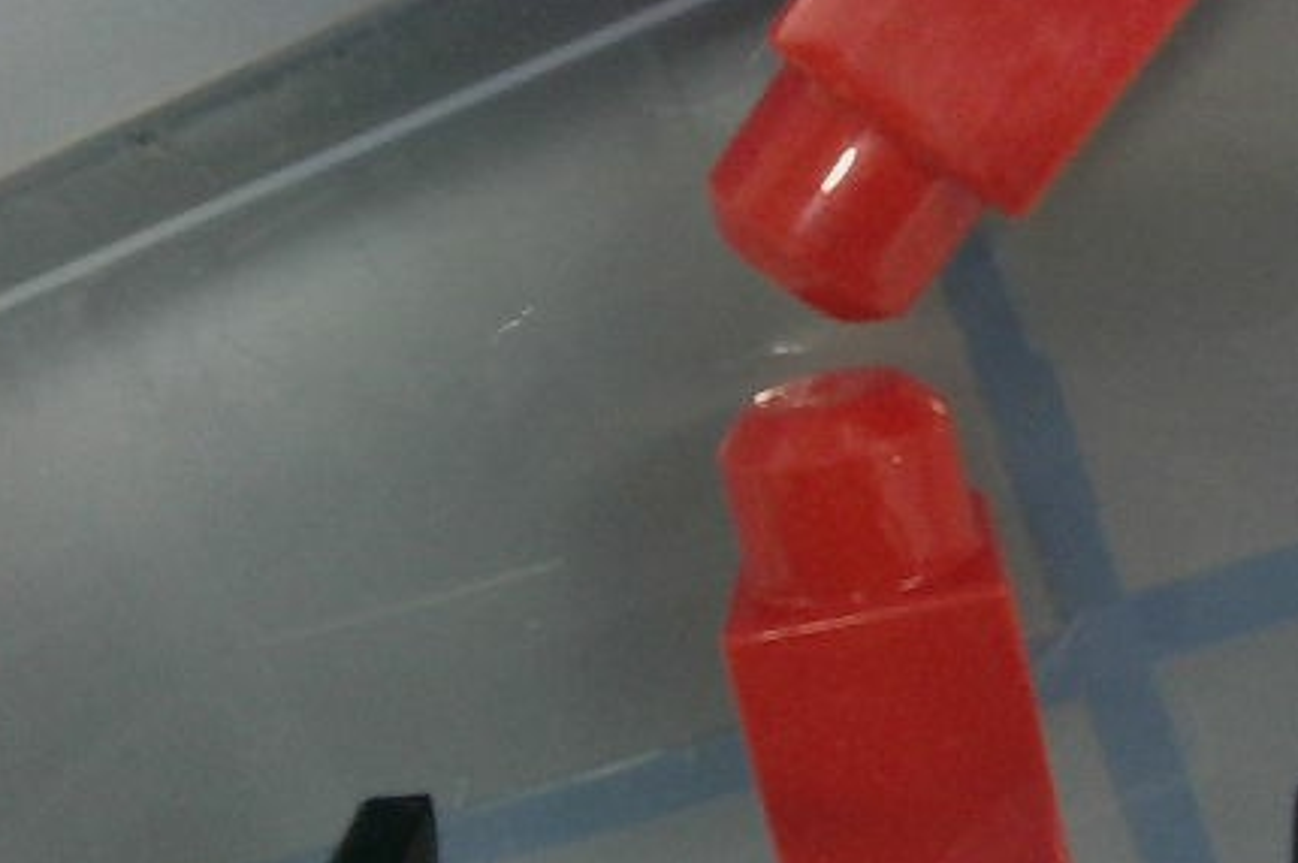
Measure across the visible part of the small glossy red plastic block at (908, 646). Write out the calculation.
True size ≈ 3.0 cm
Opposite edges: (736, 684), (1016, 623)
Apparent size = sqrt((1016 - 736)^2 + (684 - 623)^2) = 287 px
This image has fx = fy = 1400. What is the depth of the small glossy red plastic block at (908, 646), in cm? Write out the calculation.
Distance = focal length * true size / apparent size = 1400 * 3.0 / 287 = 14.6 cm
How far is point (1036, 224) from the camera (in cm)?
17.2
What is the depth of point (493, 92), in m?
0.174
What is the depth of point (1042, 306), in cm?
17.4
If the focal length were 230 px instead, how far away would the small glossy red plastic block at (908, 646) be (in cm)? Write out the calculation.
Distance = focal length * true size / apparent size = 230 * 3.0 / 287 = 2.4 cm
